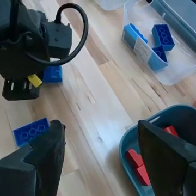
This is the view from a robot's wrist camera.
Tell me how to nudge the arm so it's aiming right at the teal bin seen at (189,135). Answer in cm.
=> 17.2 cm right and 10.9 cm down
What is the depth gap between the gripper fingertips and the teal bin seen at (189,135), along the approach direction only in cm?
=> approximately 16.7 cm
